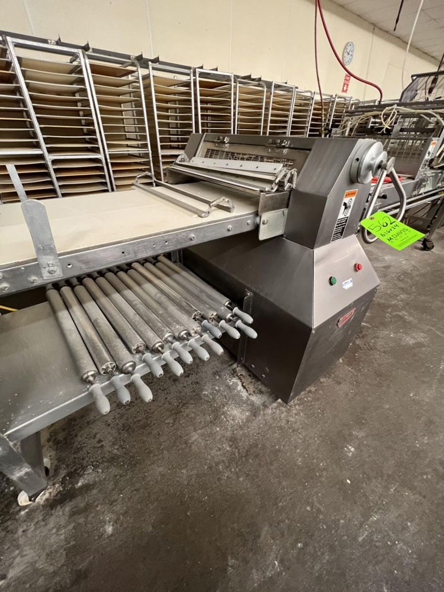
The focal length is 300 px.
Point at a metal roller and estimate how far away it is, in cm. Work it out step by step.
Pixel: (205, 287)
Edge pixels: (160, 255), (252, 321)
Size in pixels = sqrt((252 - 160)**2 + (321 - 255)**2) = 113 px
True size ~ 57.5 cm
Depth = focal length * true size / size in pixels = 300 * 57.5 / 113 = 152.7 cm
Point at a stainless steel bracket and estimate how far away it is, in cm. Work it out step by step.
Pixel: (38, 229)
Edge pixels: (13, 164), (55, 278)
Size in pixels = sqrt((55 - 13)**2 + (278 - 164)**2) = 121 px
True size ~ 30.7 cm
Depth = focal length * true size / size in pixels = 300 * 30.7 / 121 = 76.1 cm
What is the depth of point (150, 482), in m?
1.307
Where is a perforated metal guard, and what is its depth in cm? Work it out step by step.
Pixel: (244, 156)
Edge pixels: (205, 153), (293, 162)
Size in pixels = sqrt((293 - 205)**2 + (162 - 153)**2) = 88 px
True size ~ 44.7 cm
Depth = focal length * true size / size in pixels = 300 * 44.7 / 88 = 152.4 cm
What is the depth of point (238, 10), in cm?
279.6
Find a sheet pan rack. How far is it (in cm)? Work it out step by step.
Pixel: (121, 116)
Edge pixels: (108, 52), (130, 186)
Size in pixels = sqrt((130 - 108)**2 + (186 - 52)**2) = 136 px
True size ~ 95.0 cm
Depth = focal length * true size / size in pixels = 300 * 95.0 / 136 = 209.6 cm
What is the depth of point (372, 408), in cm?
162.8
